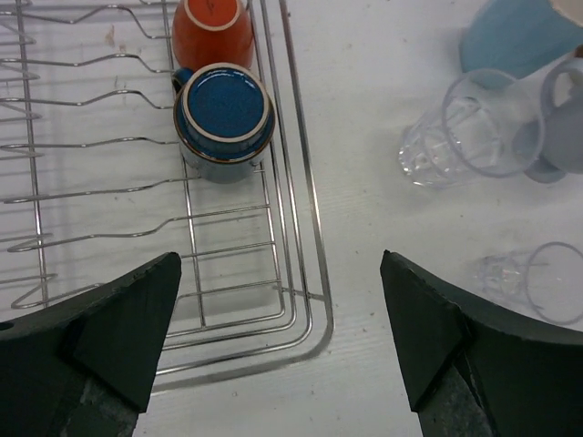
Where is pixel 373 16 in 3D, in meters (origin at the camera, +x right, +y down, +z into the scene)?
(0.076, -0.204, 0.351)

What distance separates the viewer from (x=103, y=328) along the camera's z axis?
0.093 metres

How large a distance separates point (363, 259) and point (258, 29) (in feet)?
0.771

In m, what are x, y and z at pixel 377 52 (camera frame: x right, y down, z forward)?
(0.079, -0.166, 0.347)

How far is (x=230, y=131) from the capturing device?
0.207m

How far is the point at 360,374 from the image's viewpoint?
0.307 metres

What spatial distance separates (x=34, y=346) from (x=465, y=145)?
34.2cm

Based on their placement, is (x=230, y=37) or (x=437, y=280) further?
(x=230, y=37)

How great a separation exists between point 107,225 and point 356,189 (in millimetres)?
215

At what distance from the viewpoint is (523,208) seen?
0.351 metres

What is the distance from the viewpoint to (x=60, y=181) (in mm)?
287

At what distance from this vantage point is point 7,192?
0.918ft

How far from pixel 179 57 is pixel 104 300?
232 millimetres

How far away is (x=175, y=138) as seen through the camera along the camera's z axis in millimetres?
306

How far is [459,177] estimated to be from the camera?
277 mm

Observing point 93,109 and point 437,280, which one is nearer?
point 437,280

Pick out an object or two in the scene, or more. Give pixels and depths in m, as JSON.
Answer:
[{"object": "dark blue mug", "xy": [222, 114], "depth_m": 0.207}, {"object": "orange mug", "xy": [212, 32], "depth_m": 0.238}]

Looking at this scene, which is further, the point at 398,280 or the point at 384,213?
the point at 384,213
